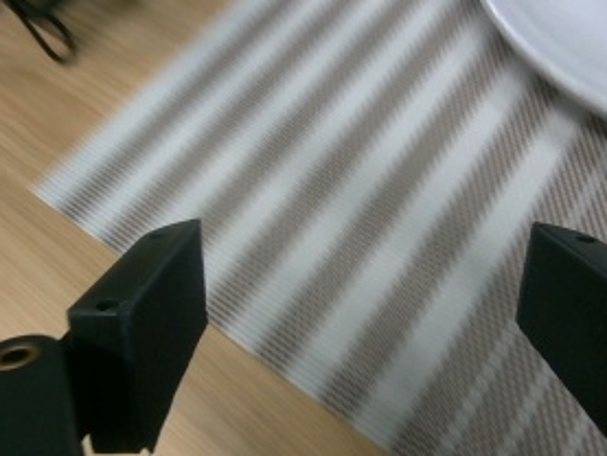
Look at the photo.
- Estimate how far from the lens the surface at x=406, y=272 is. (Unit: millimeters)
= 145
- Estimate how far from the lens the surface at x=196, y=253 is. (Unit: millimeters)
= 95
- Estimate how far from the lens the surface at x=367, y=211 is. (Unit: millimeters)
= 156
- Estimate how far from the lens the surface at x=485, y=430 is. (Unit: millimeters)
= 123
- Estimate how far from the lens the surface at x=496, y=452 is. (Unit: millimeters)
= 120
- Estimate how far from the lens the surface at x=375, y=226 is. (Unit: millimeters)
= 153
